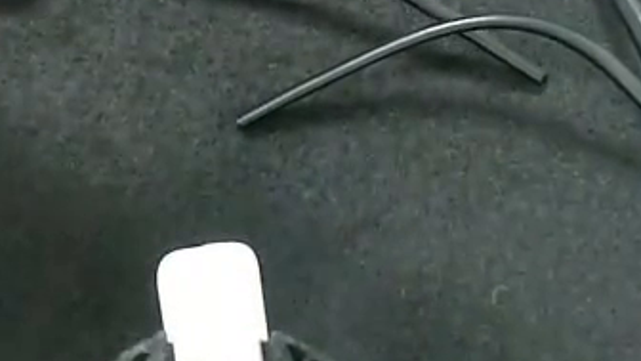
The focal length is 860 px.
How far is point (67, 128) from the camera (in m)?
0.21
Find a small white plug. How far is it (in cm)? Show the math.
Position in the image: (214, 291)
Edges: (171, 348), (267, 332)
Span in pixels = √((267 - 171)² + (348 - 332)²) = 97 px
True span ≈ 1.5 cm
Distance = focal length × true span / span in pixels = 860 × 1.5 / 97 = 13.3 cm
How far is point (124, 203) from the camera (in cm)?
20.4
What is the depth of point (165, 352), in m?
0.13
